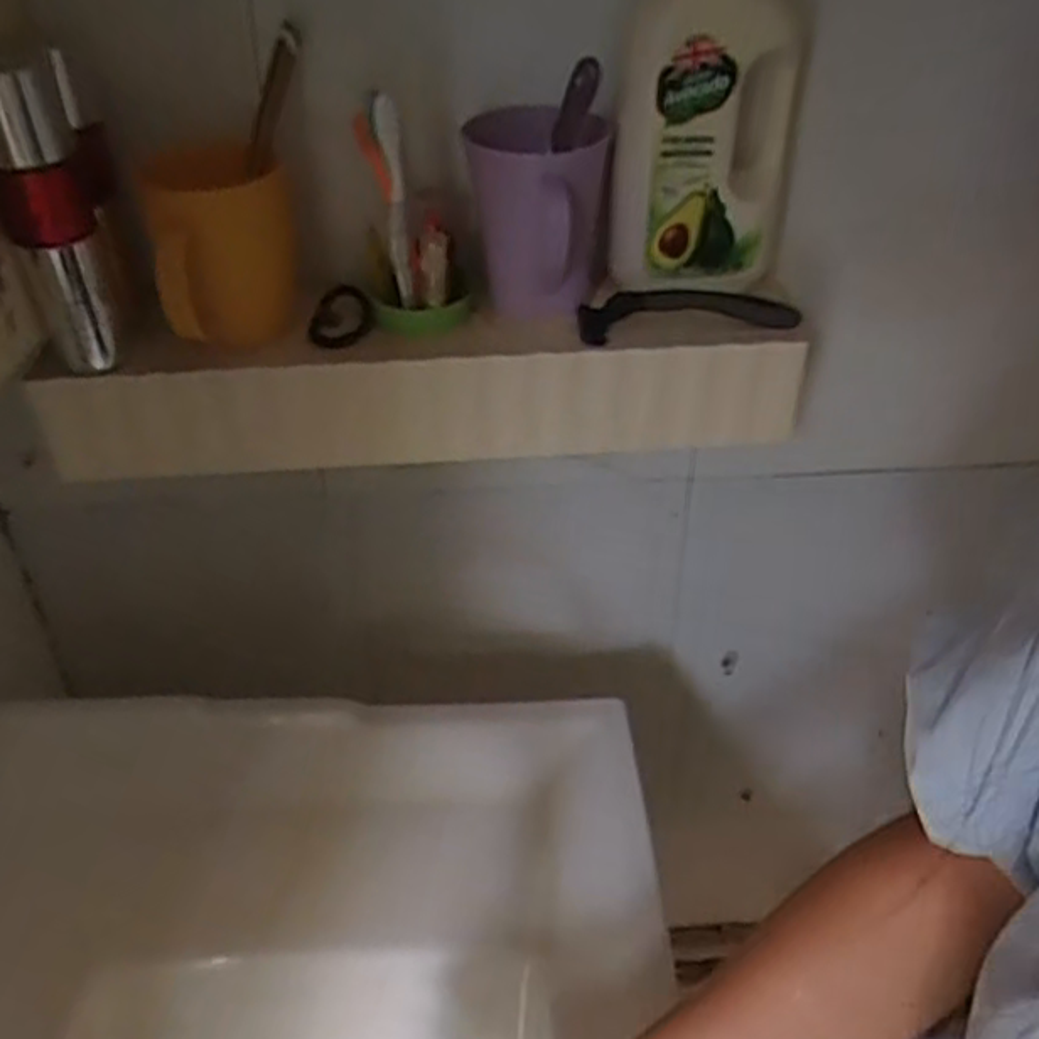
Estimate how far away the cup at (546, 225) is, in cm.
59.5
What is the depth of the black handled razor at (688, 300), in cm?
59.8
